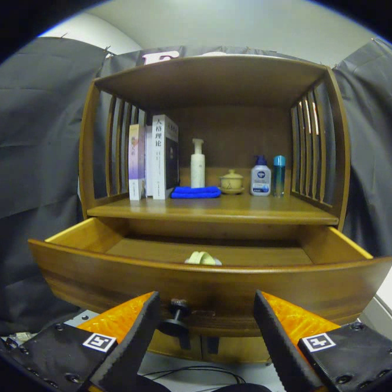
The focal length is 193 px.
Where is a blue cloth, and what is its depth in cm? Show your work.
Location: (195, 190)
Endpoints: (171, 193), (220, 192)
Apparent size = √((220 − 171)² + (193 − 192)²) = 49 px
Physical size ≈ 13.8 cm
Depth = focal length × physical size / apparent size = 193 × 13.8 / 49 = 54.4 cm
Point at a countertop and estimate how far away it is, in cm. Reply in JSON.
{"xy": [242, 209], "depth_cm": 38.7}
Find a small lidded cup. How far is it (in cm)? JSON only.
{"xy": [232, 181], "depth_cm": 56.7}
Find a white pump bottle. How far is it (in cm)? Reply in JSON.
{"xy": [198, 163], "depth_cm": 55.4}
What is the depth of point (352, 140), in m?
0.83
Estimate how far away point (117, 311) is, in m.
0.10
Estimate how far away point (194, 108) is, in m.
0.59
